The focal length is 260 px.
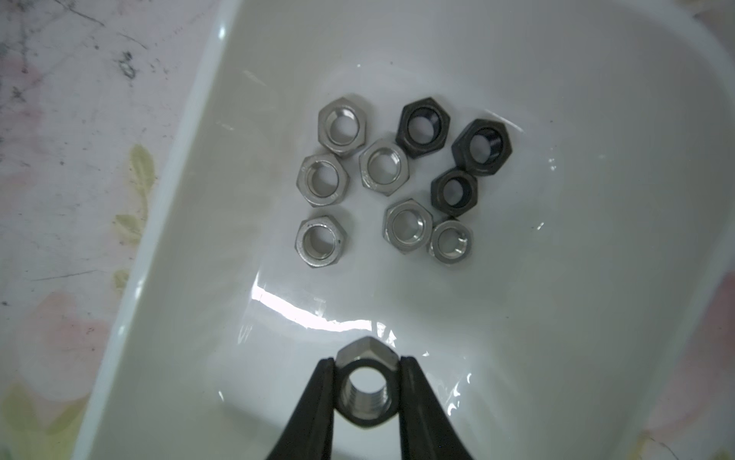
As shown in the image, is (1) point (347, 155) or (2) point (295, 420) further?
(1) point (347, 155)

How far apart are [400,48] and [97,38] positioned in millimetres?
163

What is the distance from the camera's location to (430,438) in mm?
60

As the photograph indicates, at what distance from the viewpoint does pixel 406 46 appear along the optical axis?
135mm

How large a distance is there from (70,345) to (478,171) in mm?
250

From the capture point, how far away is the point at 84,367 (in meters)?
0.153

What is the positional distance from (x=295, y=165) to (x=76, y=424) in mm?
199

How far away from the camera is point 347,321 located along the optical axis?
14.7 centimetres

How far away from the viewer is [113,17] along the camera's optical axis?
0.450 feet

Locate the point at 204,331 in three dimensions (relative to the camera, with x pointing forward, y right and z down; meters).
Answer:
(0.150, -0.093, 0.056)

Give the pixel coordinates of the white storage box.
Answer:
(577,299)

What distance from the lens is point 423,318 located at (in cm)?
14.7

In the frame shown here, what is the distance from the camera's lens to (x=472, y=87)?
136mm

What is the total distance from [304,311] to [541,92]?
169 millimetres

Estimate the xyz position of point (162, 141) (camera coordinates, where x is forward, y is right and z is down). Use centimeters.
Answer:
(14.2, -11.1, -4.4)

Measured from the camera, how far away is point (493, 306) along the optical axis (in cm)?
14.6

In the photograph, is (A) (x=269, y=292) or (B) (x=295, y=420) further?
(A) (x=269, y=292)

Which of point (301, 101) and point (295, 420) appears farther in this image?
point (301, 101)
